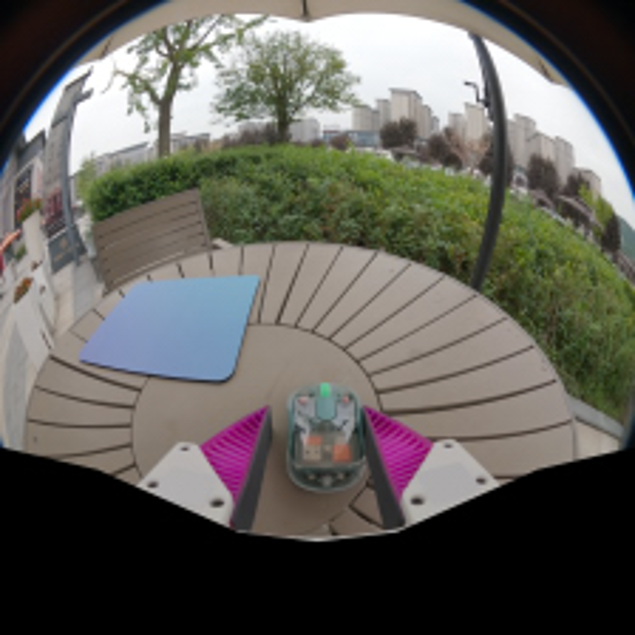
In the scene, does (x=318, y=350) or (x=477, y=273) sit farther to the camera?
(x=477, y=273)

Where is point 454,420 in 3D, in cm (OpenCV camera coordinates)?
(13.0, 9.9, 19.4)

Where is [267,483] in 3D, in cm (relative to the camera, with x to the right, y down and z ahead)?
(-3.8, 12.6, 15.4)

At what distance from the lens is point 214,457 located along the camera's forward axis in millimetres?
94

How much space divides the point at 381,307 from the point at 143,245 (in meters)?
0.874

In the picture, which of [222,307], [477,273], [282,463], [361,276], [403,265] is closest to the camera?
[282,463]

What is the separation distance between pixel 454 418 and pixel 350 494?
12.2cm

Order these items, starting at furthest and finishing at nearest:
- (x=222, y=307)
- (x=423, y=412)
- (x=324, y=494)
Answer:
(x=222, y=307) > (x=423, y=412) > (x=324, y=494)

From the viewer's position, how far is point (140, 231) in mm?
709

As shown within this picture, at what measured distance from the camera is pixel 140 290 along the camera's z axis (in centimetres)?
36.4

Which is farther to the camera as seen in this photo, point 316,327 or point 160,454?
point 316,327

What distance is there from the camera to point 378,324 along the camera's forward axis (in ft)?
1.008

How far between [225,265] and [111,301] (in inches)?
9.55

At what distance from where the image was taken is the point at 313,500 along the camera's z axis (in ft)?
0.472

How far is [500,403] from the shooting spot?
200mm

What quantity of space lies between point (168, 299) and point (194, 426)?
0.236m

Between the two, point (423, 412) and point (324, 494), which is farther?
point (423, 412)

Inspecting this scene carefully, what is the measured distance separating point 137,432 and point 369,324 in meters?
0.294

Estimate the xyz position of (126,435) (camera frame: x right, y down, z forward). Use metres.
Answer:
(-0.188, 0.116, 0.163)

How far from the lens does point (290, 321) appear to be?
30.9 cm

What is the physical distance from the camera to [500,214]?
1.791ft

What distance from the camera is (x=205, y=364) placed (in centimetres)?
24.1

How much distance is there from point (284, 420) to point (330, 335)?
0.120 m
